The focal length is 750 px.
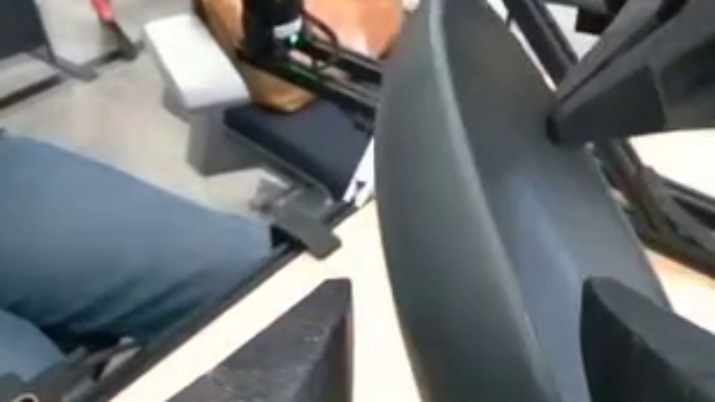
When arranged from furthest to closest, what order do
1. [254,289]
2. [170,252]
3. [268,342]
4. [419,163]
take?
[170,252] → [254,289] → [419,163] → [268,342]

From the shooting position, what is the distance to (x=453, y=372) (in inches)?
3.72

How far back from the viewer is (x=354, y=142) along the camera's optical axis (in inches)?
46.15

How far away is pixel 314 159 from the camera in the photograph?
1.151 m

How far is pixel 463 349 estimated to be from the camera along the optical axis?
0.093m

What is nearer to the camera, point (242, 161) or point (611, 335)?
point (611, 335)

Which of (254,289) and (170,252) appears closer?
(254,289)

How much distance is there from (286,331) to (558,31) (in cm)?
54.3

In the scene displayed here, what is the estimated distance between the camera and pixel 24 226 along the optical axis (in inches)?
29.14

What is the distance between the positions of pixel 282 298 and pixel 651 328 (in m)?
0.509

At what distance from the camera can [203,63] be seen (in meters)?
1.149

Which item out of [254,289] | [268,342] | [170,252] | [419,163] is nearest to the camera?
[268,342]

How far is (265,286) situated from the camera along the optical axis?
0.593 m

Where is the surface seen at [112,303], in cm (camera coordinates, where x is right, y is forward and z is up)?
(-23.4, 74.6, -9.8)

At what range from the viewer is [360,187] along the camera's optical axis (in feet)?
2.195

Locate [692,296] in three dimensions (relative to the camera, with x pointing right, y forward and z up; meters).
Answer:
(0.258, 0.565, -0.073)

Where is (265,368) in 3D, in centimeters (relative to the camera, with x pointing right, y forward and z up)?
(-0.9, 7.7, -1.7)

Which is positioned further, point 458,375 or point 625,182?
point 625,182

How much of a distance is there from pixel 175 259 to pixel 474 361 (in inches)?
27.24

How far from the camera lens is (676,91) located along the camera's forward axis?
22.8cm

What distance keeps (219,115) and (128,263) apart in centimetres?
53.6

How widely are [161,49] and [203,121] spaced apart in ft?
0.438
